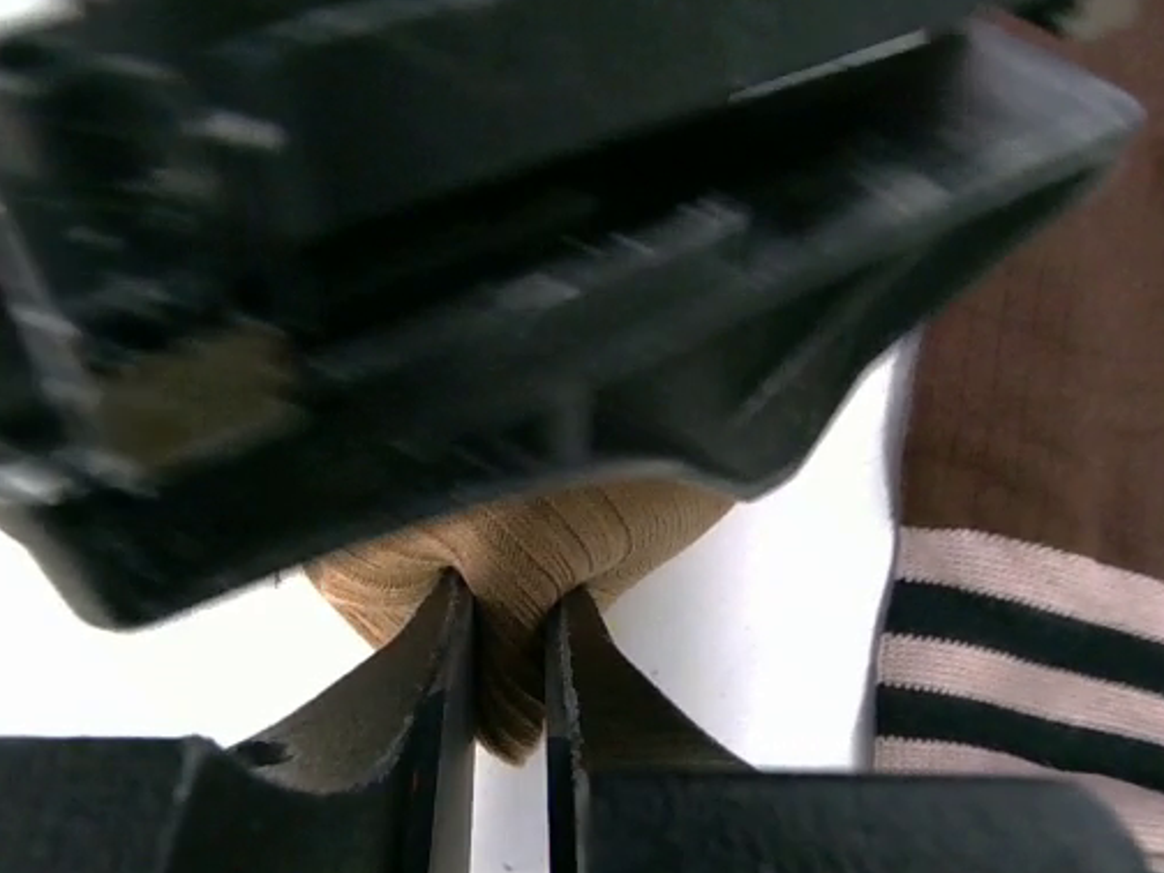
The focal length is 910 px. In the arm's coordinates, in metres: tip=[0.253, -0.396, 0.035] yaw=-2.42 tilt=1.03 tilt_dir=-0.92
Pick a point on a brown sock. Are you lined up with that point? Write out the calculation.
Brown sock: pixel (523, 553)
Spot straight below the gripper: (521, 591)
Error right in the picture ≈ -0.001 m
Error up in the picture ≈ 0.005 m
Picture right, in the arm's axes = (cos(yaw), sin(yaw)) = (cos(-2.42), sin(-2.42)) = (-0.751, -0.661)
Picture up, in the arm's axes = (-sin(yaw), cos(yaw)) = (0.661, -0.751)
Move = error right * picture right + error up * picture up = -0.001 * (-0.751, -0.661) + 0.005 * (0.661, -0.751) = (0.004, -0.003) m
Target = tip + move = (0.253, -0.396) + (0.004, -0.003) = (0.257, -0.399) m
Length of the move = sqrt(0.004^2 + (-0.003)^2) = 0.005 m
Lined up (within 0.02 m)? 0.005 < 0.02, so yes
